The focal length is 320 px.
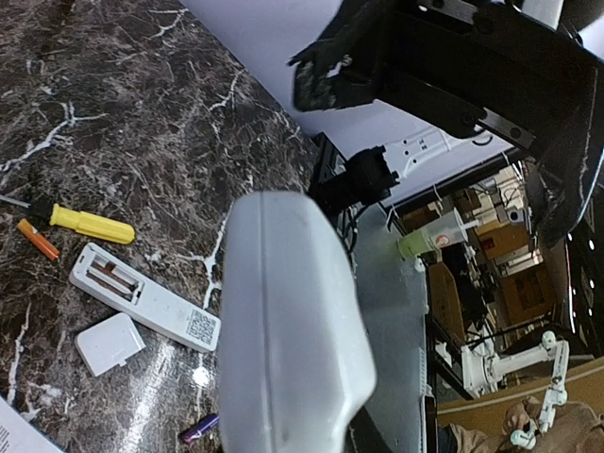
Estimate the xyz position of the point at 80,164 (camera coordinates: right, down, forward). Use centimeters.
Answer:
(-20.7, -6.1, 26.4)

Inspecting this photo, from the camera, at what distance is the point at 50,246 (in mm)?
210

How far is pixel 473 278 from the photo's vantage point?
3179mm

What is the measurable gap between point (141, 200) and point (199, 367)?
178 mm

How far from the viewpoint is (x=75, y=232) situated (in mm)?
241

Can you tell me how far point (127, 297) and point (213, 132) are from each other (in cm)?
27.6

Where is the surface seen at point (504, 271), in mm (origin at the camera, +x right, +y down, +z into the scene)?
(3569, 741, 4670)

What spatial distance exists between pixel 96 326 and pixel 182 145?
0.246 metres

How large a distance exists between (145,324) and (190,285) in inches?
2.85

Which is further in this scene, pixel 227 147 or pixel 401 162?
pixel 401 162

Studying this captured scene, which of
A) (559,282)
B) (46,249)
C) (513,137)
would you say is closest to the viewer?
(513,137)

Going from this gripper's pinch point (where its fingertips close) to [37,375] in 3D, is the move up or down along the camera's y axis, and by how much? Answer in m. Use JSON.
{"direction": "down", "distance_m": 0.055}

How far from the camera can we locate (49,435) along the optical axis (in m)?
0.155

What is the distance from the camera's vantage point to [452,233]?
29.10 inches

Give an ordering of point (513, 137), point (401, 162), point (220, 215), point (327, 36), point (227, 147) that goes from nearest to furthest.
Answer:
point (327, 36) → point (513, 137) → point (220, 215) → point (227, 147) → point (401, 162)

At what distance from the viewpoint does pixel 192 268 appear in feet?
1.077

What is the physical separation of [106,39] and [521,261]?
585.9cm

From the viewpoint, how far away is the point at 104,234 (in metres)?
0.251

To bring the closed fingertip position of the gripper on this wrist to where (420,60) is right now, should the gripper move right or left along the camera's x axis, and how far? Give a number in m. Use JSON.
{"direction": "right", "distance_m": 0.058}

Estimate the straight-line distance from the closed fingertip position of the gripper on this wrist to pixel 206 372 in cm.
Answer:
23.2

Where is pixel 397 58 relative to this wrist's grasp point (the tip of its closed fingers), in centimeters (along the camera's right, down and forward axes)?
(4.8, -13.6, 4.5)

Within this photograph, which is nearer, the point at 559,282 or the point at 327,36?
the point at 327,36

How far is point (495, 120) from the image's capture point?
128mm

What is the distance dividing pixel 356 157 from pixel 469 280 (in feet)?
10.284

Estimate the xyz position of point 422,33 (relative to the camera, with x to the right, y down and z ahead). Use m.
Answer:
(0.059, -0.089, 0.123)

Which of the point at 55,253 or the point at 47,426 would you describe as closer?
the point at 47,426

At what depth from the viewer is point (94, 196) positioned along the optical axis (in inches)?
10.49
